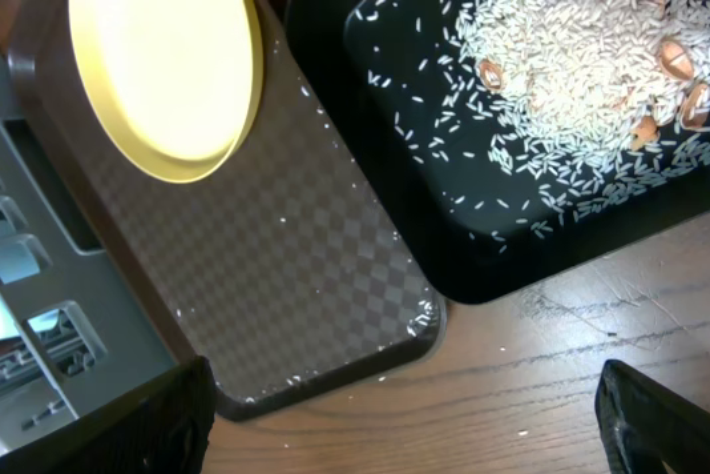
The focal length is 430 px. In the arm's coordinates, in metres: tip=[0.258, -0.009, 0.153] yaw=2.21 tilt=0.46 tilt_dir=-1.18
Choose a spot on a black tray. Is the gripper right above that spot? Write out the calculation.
Black tray: pixel (473, 274)
Where the gripper would land: (530, 218)
Error right in the picture: about -0.026 m
Error up in the picture: about -0.034 m
Picture right, in the arm's axes = (cos(yaw), sin(yaw)) = (cos(2.21), sin(2.21)) = (-0.597, 0.803)
Picture up, in the arm's axes = (-sin(yaw), cos(yaw)) = (-0.803, -0.597)
Move = error right * picture right + error up * picture up = -0.026 * (-0.597, 0.803) + (-0.034) * (-0.803, -0.597) = (0.043, -0.001) m
Target = tip + move = (0.258, -0.009) + (0.043, -0.001) = (0.301, -0.010) m
Distance to move = sqrt(0.043^2 + (-0.001)^2) = 0.043 m
Lined up (within 0.02 m)? 0.043 >= 0.02, so no
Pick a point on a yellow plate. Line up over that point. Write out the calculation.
Yellow plate: pixel (169, 52)
Where the gripper would land: (530, 218)
Error right in the picture: about -0.265 m
Error up in the picture: about 0.093 m
Picture right, in the arm's axes = (cos(yaw), sin(yaw)) = (cos(2.21), sin(2.21)) = (-0.597, 0.803)
Picture up, in the arm's axes = (-sin(yaw), cos(yaw)) = (-0.803, -0.597)
Move = error right * picture right + error up * picture up = -0.265 * (-0.597, 0.803) + 0.093 * (-0.803, -0.597) = (0.084, -0.268) m
Target = tip + move = (0.258, -0.009) + (0.084, -0.268) = (0.342, -0.277) m
Distance to move = sqrt(0.084^2 + (-0.268)^2) = 0.281 m
Lined up already (within 0.02 m)? 0.281 >= 0.02, so no
